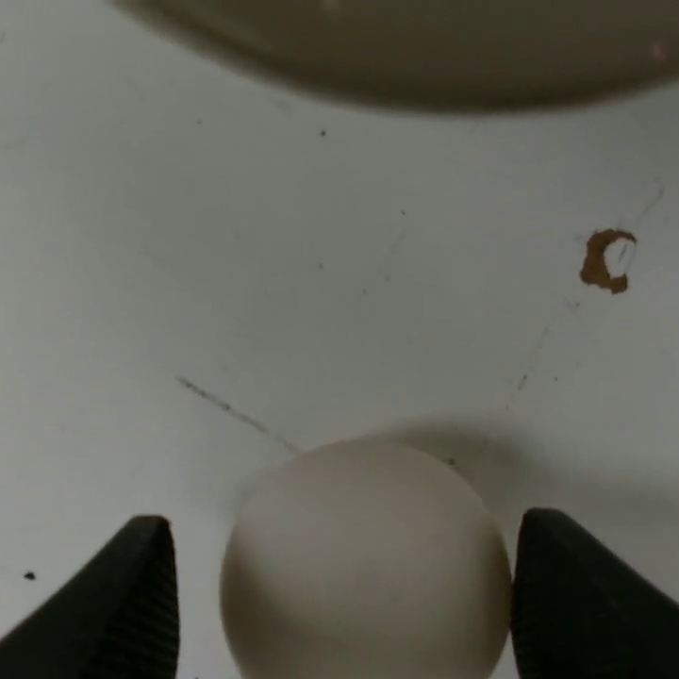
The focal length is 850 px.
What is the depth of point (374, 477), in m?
0.117
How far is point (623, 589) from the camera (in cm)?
9.2
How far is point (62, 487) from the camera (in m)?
0.136
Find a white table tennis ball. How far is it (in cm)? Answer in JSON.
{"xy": [365, 569], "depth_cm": 11.2}
